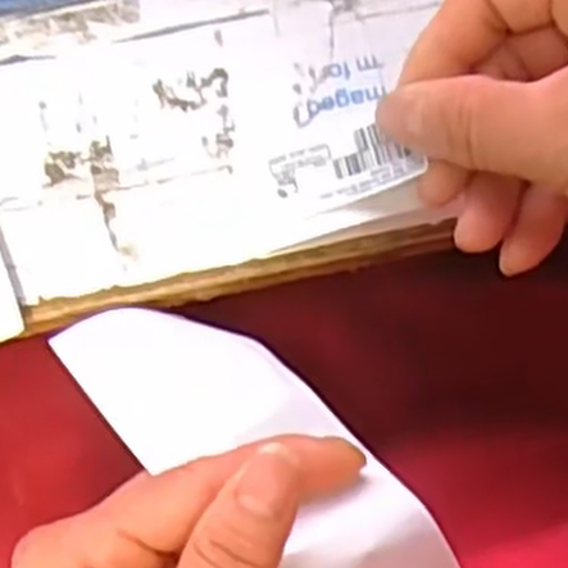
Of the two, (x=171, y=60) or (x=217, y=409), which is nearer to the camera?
(x=217, y=409)

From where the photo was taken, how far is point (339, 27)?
0.32 meters

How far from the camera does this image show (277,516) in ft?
0.78

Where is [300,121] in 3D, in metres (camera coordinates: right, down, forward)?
(0.005, -0.050, 0.311)

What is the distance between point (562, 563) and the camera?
0.29 metres

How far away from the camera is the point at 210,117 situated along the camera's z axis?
1.020ft

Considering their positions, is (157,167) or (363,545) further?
(157,167)

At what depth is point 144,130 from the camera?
31.1 cm

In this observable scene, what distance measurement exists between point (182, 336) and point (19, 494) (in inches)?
4.28

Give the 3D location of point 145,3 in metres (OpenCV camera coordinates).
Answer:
(-0.042, -0.086, 0.317)

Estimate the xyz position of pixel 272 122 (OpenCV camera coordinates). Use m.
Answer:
(-0.003, -0.049, 0.310)

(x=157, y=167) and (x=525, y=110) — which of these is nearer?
(x=525, y=110)

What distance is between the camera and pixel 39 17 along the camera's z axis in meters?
0.32

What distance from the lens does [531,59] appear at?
0.26 meters

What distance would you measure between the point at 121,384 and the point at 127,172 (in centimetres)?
6.6

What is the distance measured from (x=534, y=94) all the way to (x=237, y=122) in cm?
10.5

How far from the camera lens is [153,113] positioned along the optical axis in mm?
311

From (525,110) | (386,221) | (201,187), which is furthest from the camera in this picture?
(201,187)

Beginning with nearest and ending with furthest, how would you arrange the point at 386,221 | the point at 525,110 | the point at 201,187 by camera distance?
1. the point at 525,110
2. the point at 386,221
3. the point at 201,187

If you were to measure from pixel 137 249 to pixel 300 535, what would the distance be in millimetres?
102

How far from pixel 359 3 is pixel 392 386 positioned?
0.16 m

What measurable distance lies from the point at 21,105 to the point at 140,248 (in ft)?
0.18

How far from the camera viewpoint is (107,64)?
1.032 ft
